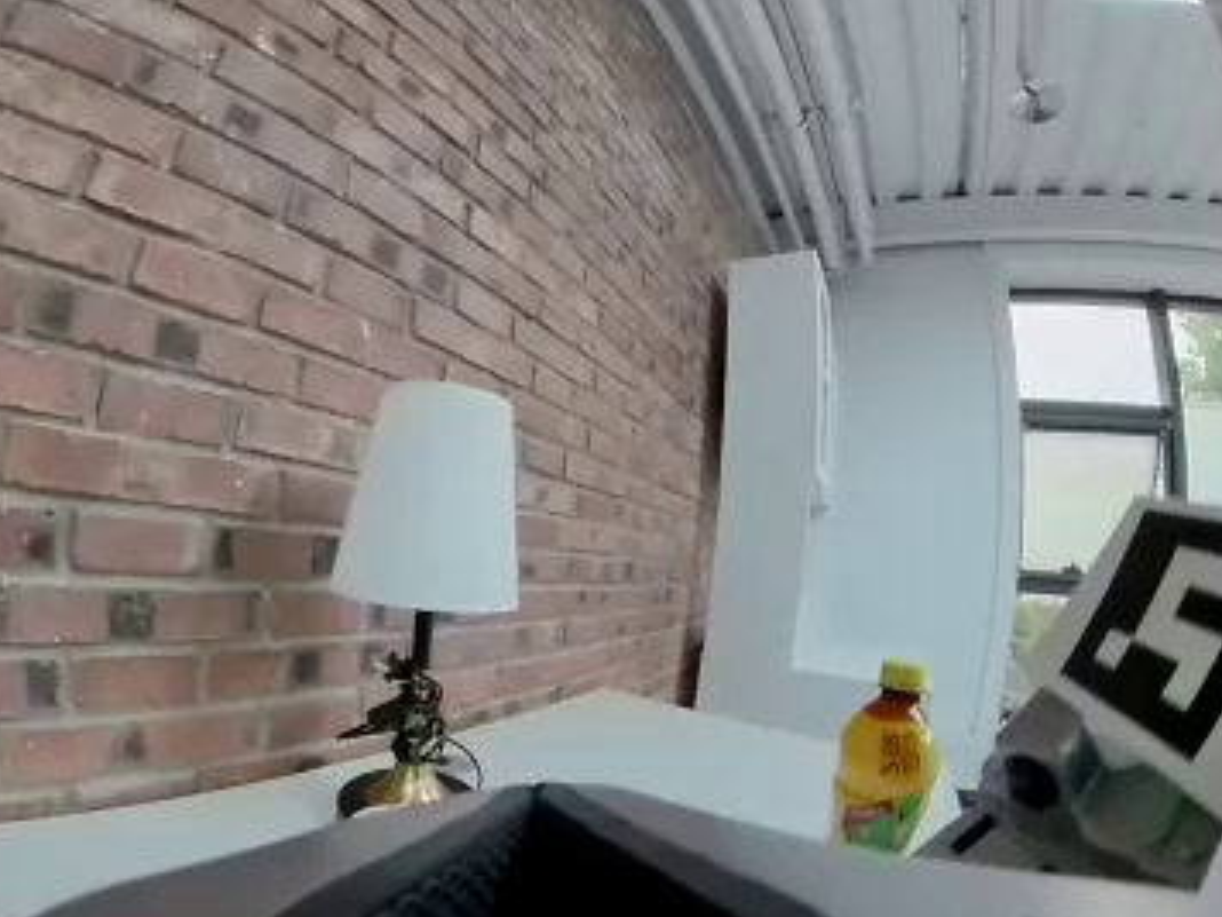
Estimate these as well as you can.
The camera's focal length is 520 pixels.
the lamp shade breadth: 123 millimetres
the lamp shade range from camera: 375 millimetres
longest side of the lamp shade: 175 millimetres
